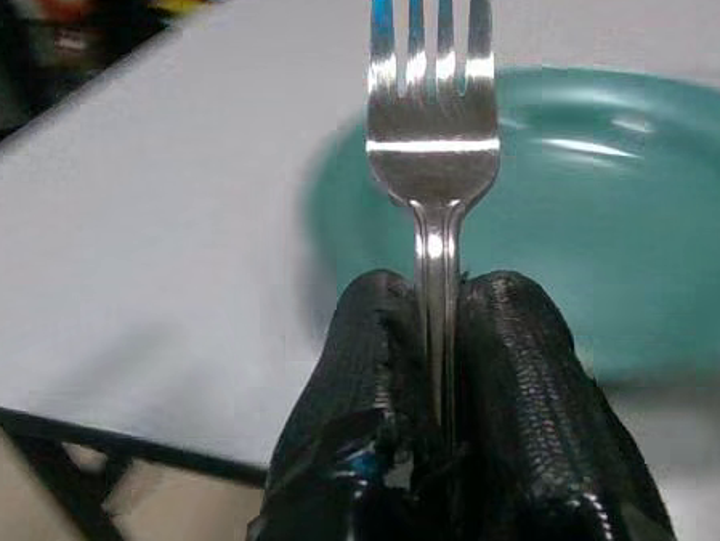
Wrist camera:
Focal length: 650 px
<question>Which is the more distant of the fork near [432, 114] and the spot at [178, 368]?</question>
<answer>The spot at [178, 368].</answer>
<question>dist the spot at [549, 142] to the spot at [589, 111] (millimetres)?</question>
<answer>About 26 mm.</answer>
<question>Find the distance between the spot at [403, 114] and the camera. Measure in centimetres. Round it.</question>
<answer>About 12 cm.</answer>
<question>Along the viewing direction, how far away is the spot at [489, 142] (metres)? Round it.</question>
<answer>About 0.11 m.</answer>
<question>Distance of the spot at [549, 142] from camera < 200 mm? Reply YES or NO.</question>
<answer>NO.</answer>
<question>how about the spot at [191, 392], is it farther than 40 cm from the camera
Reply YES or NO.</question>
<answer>NO.</answer>
